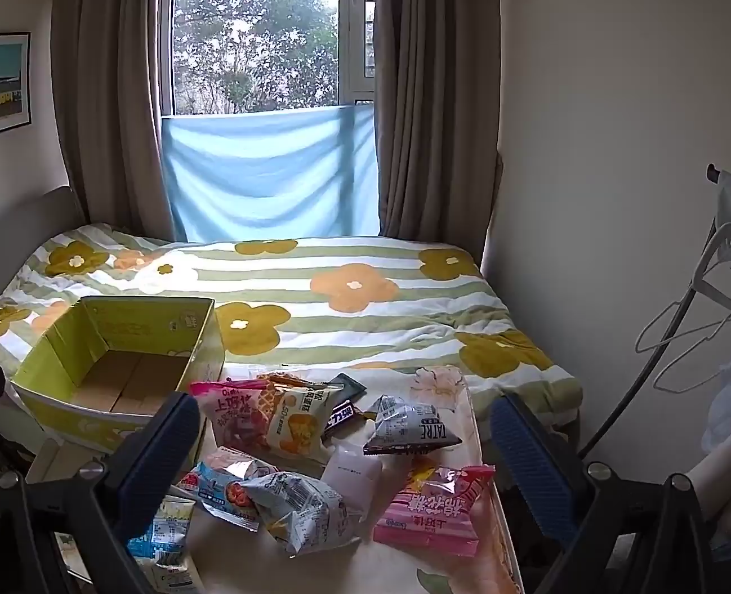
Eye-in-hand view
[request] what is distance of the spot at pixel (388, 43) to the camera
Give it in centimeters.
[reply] Maybe 124.6 cm.
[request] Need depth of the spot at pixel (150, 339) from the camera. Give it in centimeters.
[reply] Roughly 55.5 cm from the viewpoint.
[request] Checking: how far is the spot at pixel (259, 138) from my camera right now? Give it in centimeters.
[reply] Close to 145.2 cm.
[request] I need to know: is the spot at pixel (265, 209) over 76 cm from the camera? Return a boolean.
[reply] True
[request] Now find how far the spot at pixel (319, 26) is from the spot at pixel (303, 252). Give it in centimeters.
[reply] Best guess: 120.0 cm.
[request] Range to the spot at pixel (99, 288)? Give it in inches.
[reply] The depth is 39.5 in.
